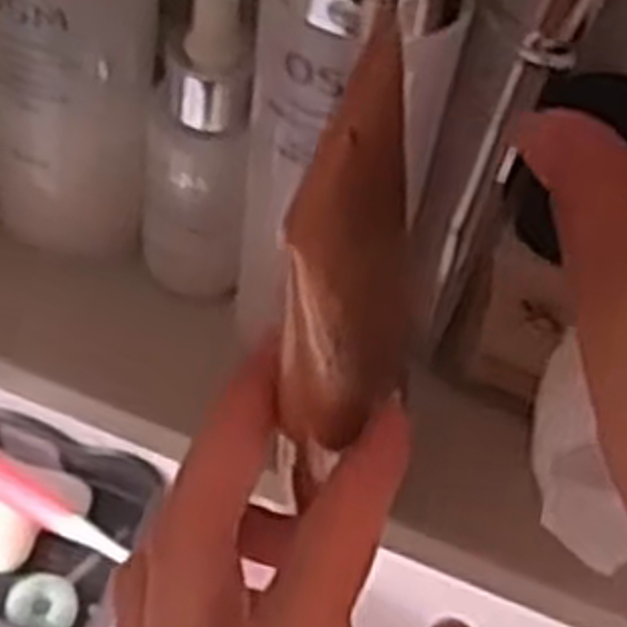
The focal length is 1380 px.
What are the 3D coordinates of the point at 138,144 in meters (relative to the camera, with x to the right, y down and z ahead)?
(-0.047, -0.046, 0.368)

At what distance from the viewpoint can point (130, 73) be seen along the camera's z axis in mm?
353

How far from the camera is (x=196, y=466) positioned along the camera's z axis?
30.7cm

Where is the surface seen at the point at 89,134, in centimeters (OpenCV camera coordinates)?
(-6.0, -4.8, 36.5)

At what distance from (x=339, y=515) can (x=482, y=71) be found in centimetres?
11.3

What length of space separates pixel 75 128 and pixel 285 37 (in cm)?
8.5

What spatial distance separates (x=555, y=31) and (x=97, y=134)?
124 millimetres

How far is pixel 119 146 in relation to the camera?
1.206ft

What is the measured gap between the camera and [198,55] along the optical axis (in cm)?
34.1

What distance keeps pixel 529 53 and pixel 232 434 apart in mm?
113

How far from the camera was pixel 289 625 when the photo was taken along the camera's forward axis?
11.24 inches

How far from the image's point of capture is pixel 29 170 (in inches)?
14.81

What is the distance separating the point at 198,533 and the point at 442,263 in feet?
0.36

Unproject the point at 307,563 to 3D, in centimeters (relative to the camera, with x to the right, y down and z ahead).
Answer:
(-0.2, 5.1, 28.9)

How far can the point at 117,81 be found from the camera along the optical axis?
1.159ft

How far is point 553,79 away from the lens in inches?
12.86

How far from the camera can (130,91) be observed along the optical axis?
1.168 feet
